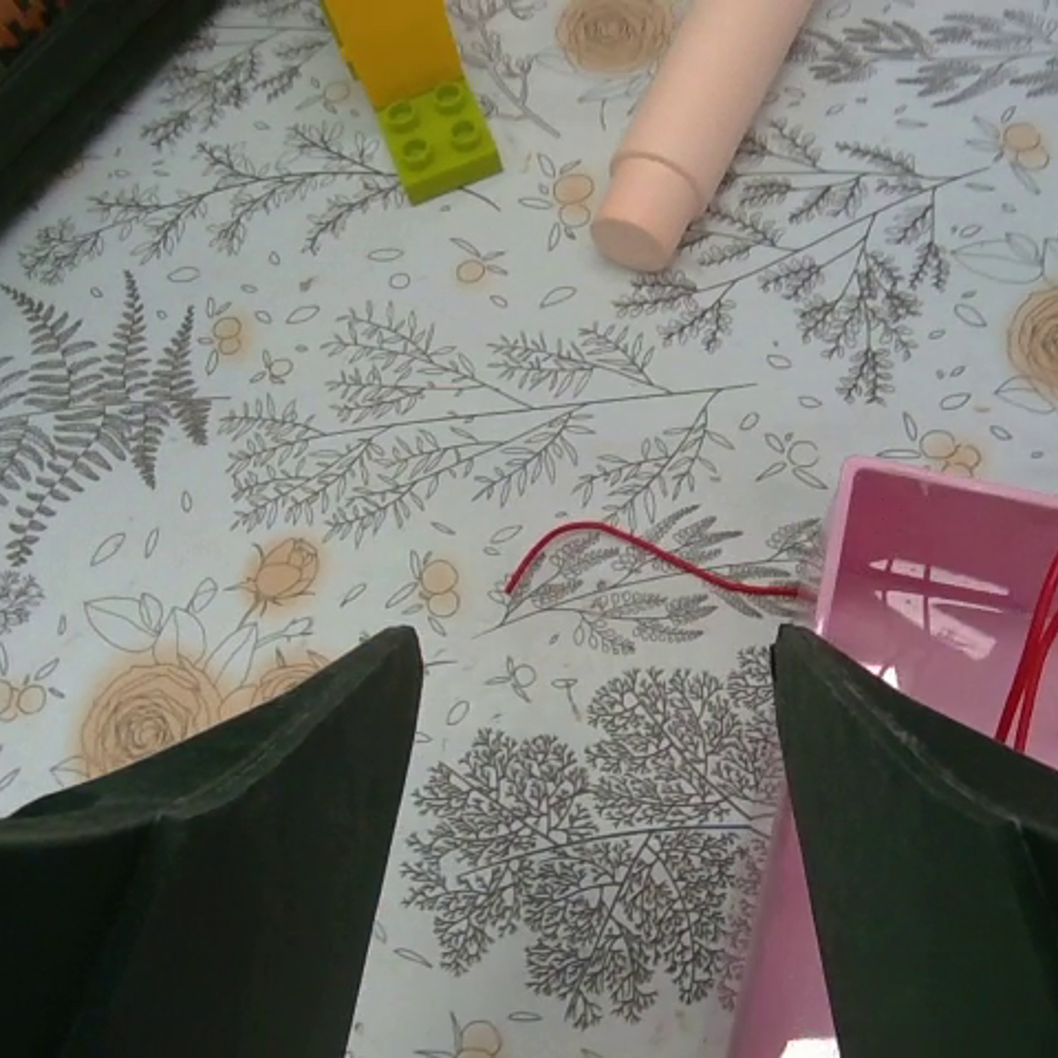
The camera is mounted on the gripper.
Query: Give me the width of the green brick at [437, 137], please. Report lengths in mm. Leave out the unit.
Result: 31
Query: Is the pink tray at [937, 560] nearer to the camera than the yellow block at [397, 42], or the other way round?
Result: pink tray
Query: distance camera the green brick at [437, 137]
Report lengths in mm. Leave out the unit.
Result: 272
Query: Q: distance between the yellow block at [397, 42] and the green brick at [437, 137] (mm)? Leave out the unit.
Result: 28
